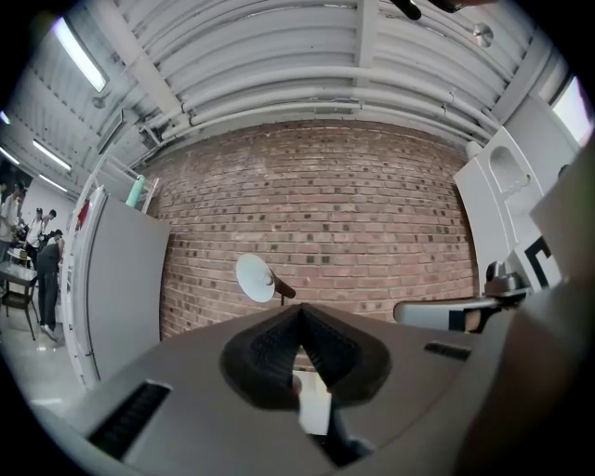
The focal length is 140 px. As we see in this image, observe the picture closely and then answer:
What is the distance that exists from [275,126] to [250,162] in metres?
0.464

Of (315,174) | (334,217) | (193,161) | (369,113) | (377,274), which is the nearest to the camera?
(377,274)

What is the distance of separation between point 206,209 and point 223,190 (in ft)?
0.595

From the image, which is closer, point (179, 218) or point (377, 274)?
point (377, 274)

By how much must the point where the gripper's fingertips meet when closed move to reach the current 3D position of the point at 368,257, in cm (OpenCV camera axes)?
(35.9, 5.4, 56.5)

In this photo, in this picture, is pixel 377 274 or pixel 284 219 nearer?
pixel 377 274

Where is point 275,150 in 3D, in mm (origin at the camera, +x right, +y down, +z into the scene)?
(-164, -661, 958)

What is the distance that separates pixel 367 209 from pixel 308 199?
0.350m

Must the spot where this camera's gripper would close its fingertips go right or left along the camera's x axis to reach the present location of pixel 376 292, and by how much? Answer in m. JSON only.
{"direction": "right", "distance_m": 0.386}

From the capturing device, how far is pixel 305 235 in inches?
29.35

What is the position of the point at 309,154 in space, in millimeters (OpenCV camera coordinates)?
(83, -584, 907)

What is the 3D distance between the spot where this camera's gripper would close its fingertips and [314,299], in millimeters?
601

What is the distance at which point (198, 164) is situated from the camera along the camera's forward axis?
1.039 m

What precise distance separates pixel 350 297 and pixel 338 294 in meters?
0.062

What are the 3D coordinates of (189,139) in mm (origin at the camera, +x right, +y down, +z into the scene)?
(-1291, -1164, 1226)

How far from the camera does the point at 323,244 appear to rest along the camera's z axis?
0.723 metres

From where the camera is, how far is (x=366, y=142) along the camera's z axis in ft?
2.953

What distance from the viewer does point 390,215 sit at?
72.3 cm

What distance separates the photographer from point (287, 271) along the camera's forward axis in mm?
702

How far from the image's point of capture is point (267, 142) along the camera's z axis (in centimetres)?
99.6

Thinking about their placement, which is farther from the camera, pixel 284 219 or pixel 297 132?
pixel 297 132

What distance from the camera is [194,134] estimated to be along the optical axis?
1220 millimetres

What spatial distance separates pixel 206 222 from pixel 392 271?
3.793ft

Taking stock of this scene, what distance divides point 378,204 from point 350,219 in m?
0.211

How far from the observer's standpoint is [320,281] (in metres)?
0.672

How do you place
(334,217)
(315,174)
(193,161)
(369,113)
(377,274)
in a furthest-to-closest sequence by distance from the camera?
1. (193,161)
2. (369,113)
3. (315,174)
4. (334,217)
5. (377,274)

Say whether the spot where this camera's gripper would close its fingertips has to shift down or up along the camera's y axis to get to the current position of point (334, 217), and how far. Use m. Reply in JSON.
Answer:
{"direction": "up", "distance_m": 0.165}
